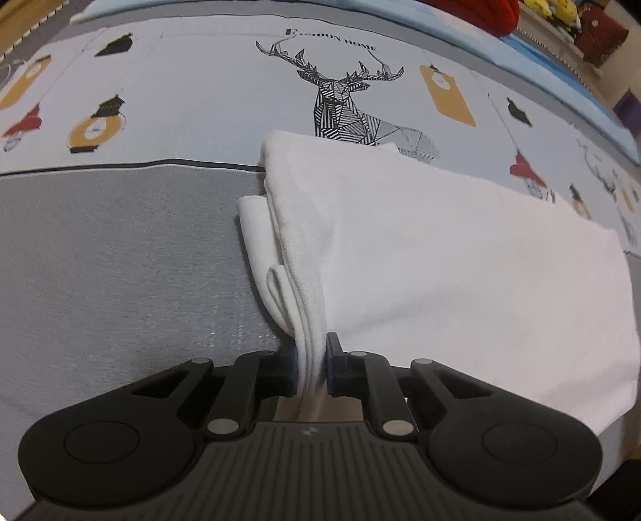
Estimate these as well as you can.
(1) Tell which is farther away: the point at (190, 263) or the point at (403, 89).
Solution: The point at (403, 89).
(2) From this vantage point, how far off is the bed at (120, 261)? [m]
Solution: 0.166 meters.
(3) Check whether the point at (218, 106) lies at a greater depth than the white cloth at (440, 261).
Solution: Yes.
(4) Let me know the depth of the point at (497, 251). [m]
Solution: 0.203 meters.
